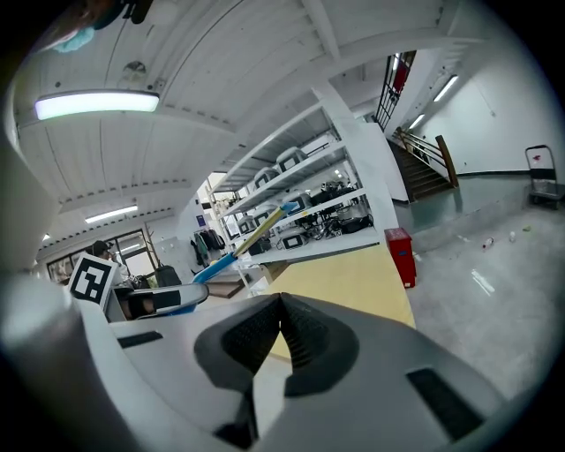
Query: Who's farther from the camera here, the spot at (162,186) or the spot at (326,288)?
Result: The spot at (162,186)
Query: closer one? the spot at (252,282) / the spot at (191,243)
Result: The spot at (252,282)
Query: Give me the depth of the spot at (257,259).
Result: ~1.87m
